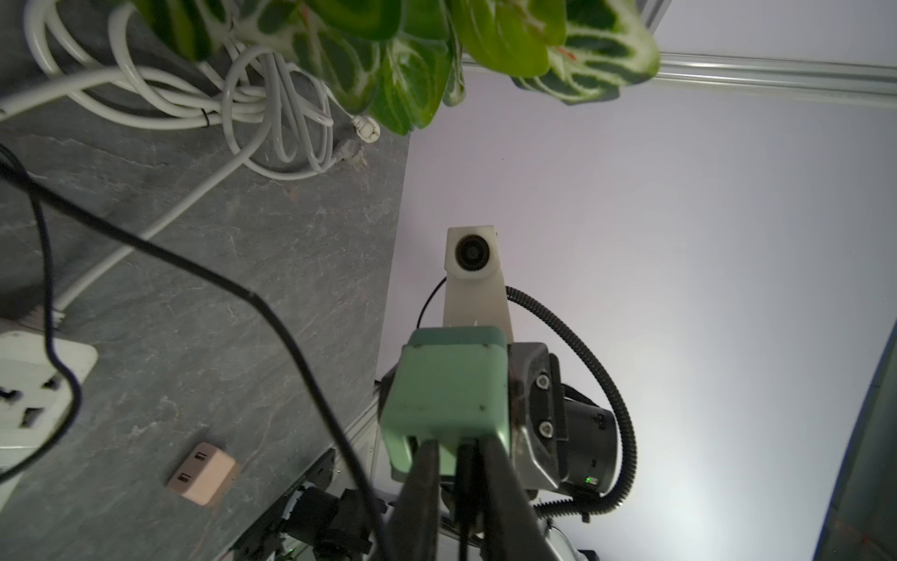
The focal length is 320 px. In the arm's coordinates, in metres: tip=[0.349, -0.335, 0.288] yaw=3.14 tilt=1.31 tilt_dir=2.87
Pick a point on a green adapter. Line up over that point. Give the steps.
Green adapter: at (447, 383)
Spot straight below the gripper: (452, 454)
Offset right in the picture ≈ 0.015 m
Offset up in the picture ≈ 0.012 m
Picture right, in the arm's axes = (cos(yaw), sin(yaw)) = (cos(3.14), sin(3.14)) = (-1.000, 0.002)
Picture up, in the arm's axes = (-sin(yaw), cos(yaw)) = (-0.002, -1.000)
Move = offset right × picture right + offset up × picture up = 0.015 × (-1.000, 0.002) + 0.012 × (-0.002, -1.000) = (-0.015, -0.012) m
New position = tip + move = (0.349, -0.335) + (-0.015, -0.012) = (0.334, -0.347) m
Distance to move = √((-0.015)² + (-0.012)²) = 0.019 m
Already lined up (within 0.02 m)? 0.019 < 0.02, so yes
